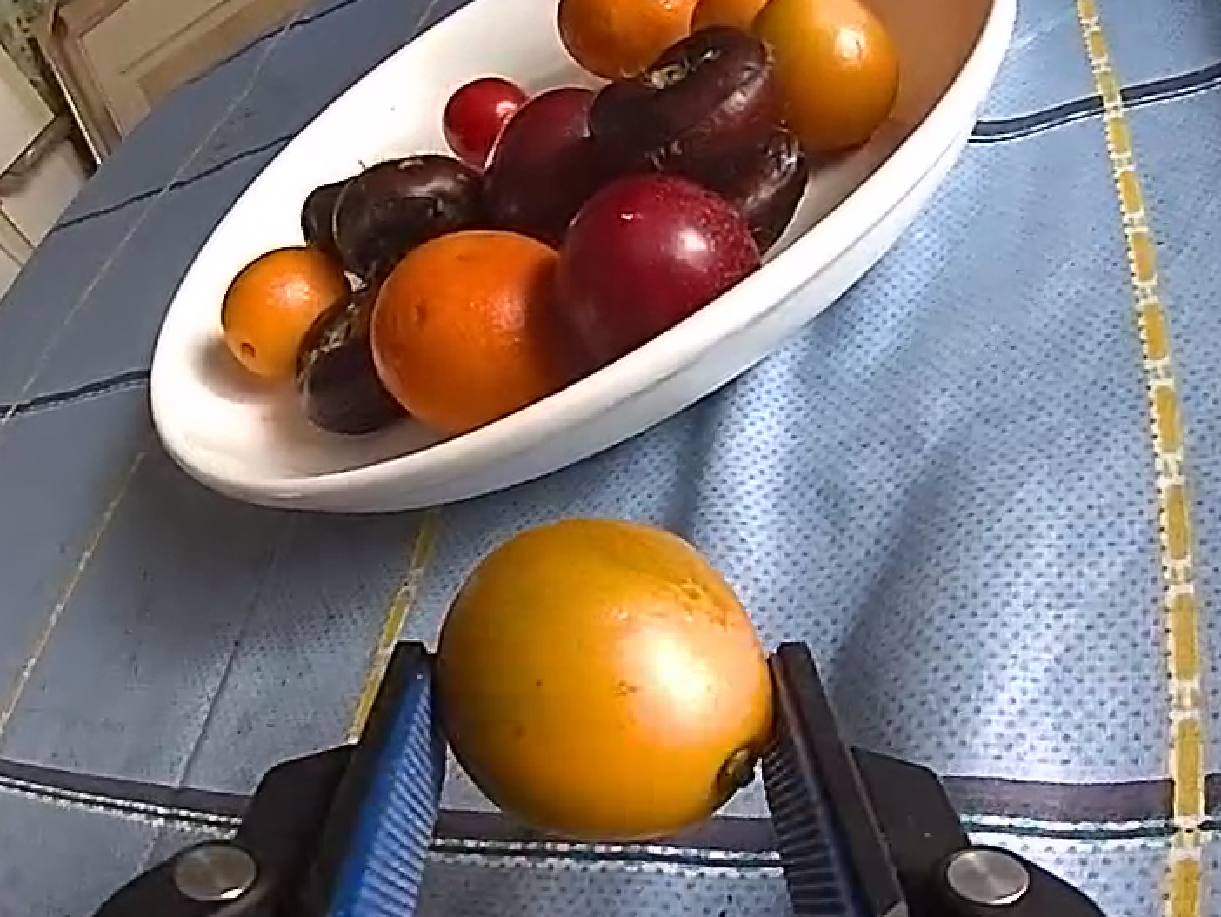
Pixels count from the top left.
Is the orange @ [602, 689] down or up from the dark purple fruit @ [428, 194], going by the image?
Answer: down
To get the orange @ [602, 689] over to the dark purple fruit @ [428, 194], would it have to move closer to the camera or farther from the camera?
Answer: farther
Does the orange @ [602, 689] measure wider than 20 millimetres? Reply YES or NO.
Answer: YES
